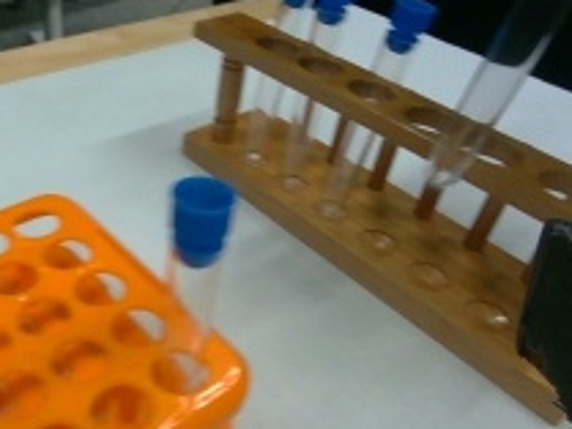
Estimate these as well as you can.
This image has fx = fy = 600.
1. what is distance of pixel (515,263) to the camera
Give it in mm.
317 millimeters
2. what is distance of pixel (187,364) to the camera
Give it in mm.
173 millimeters
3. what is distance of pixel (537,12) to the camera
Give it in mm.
187 millimeters
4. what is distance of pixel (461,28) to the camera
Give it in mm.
1160 millimeters
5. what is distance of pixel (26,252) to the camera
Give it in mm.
209 millimeters
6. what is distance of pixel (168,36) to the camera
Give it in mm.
559 millimeters
